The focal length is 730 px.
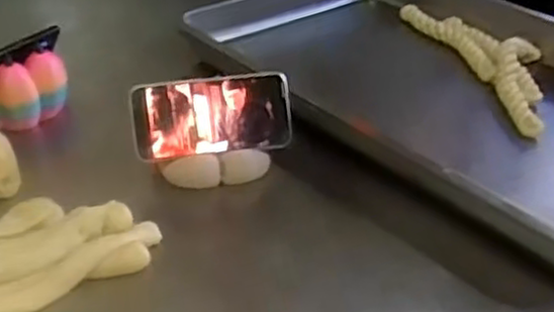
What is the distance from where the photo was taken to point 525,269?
0.66 m

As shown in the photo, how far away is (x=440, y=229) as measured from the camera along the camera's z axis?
702 millimetres

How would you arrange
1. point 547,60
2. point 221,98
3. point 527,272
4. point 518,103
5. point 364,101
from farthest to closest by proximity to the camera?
1. point 364,101
2. point 547,60
3. point 518,103
4. point 221,98
5. point 527,272

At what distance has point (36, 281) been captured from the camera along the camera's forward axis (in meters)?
0.56

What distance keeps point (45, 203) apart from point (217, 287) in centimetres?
18.8

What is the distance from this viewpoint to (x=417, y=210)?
72.4 cm

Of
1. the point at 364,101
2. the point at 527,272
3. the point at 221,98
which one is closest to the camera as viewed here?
the point at 527,272

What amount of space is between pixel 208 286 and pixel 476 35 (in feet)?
1.93

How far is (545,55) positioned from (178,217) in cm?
55.9

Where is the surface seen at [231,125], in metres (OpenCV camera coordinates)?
(-0.046, -0.030, 0.723)

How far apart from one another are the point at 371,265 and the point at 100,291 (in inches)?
9.14

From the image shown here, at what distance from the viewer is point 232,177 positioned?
0.71 meters

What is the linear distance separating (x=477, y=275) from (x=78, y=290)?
0.35 metres

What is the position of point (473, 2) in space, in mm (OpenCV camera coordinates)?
(269, -212, 1055)

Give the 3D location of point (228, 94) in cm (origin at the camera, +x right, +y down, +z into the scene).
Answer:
(-4.8, -6.1, 72.4)

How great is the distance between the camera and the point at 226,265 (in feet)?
1.95

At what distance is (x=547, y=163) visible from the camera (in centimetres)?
77.7

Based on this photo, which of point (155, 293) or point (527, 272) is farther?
point (527, 272)

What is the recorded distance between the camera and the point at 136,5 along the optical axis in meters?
1.29

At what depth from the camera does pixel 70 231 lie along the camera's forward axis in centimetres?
59.3

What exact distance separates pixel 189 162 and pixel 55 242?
0.17m

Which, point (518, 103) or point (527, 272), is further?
point (518, 103)

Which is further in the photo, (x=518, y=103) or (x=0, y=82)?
(x=518, y=103)
